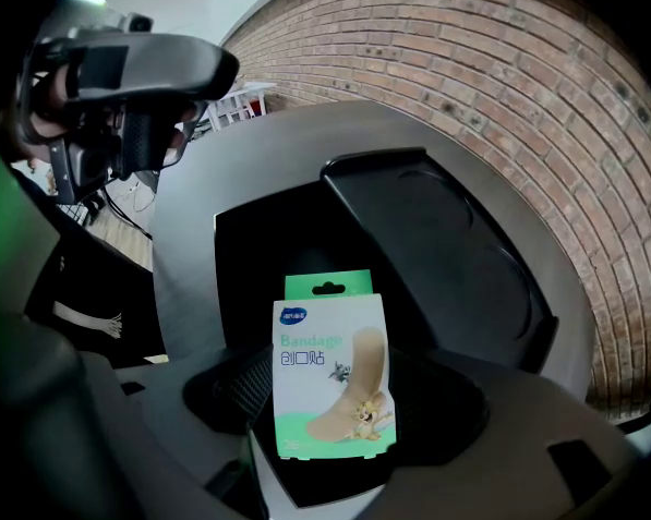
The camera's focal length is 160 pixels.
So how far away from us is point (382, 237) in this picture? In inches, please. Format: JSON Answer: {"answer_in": 4.4}
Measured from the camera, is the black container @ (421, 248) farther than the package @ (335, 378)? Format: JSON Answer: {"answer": true}
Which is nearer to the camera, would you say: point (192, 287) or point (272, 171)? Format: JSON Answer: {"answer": "point (192, 287)"}
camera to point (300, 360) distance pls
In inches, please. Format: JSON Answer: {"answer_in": 3.3}
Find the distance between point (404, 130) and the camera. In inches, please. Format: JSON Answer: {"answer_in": 14.4}
